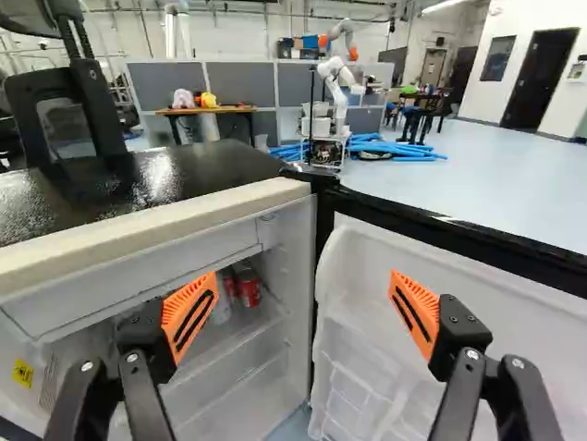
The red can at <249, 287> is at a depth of 56.9 centimetres.
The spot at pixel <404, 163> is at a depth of 304.3 centimetres.
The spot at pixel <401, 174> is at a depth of 265.7 centimetres.
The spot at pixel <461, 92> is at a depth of 642.0 centimetres.
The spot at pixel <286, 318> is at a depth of 59.1 centimetres.
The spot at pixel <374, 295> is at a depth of 32.3 centimetres.
